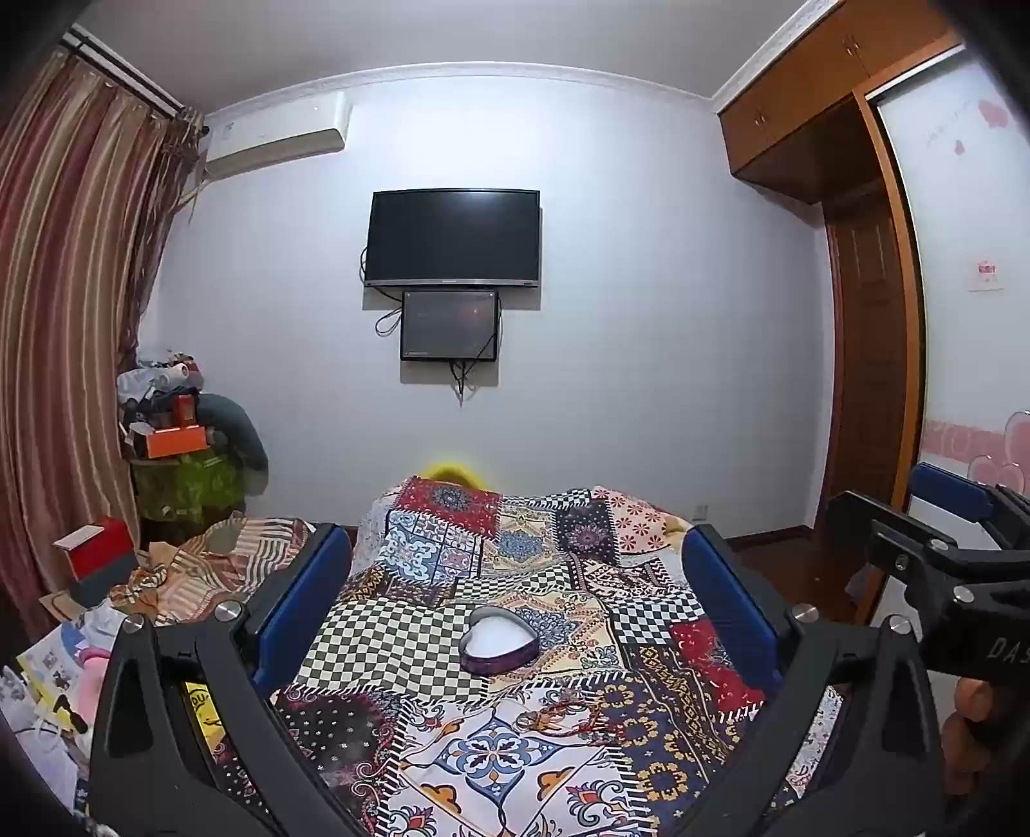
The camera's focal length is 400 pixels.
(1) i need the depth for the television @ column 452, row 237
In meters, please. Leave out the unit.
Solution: 1.492
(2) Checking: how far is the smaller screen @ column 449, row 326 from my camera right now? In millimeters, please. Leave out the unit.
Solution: 1532
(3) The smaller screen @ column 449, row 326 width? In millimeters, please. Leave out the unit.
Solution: 382
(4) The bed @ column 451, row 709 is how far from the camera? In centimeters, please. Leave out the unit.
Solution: 32.5
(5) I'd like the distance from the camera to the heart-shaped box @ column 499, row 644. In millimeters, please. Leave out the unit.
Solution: 435
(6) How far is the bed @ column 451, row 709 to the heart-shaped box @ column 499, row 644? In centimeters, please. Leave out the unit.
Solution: 12.1
